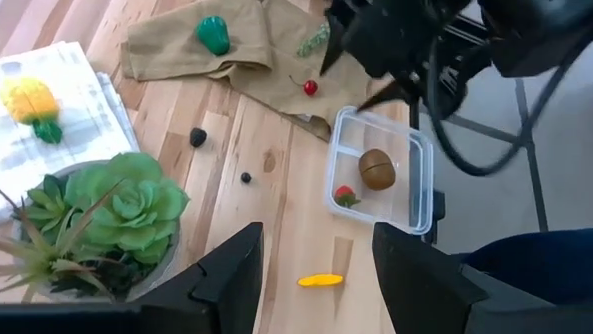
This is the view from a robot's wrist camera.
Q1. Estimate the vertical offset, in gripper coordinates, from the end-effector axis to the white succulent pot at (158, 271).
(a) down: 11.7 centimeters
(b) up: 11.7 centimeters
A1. a

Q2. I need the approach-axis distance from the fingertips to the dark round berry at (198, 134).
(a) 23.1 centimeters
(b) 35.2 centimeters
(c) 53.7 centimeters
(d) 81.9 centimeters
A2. b

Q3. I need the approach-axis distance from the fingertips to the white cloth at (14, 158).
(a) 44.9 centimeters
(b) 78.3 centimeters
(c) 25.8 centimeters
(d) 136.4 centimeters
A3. c

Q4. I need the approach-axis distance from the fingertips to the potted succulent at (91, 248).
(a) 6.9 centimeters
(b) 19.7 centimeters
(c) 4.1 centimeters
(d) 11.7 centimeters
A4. d

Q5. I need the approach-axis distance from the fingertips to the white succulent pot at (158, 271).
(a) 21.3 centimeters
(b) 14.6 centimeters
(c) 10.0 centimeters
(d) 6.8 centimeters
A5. b

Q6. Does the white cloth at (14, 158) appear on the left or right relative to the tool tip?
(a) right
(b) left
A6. b

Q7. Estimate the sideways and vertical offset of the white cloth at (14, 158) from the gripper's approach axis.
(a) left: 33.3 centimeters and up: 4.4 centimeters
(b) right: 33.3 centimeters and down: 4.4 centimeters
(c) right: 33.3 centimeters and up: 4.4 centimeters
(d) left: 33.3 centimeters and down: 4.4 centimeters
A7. d

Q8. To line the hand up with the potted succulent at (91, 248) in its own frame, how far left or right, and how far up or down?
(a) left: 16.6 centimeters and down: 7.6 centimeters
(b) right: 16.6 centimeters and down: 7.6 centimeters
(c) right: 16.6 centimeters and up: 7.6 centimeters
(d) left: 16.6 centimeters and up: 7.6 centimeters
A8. a

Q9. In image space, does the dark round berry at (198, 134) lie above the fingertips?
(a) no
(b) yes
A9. b

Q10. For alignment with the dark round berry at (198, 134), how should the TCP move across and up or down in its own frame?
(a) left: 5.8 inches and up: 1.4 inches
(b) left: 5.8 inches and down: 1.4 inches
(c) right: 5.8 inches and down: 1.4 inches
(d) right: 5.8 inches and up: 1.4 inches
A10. b

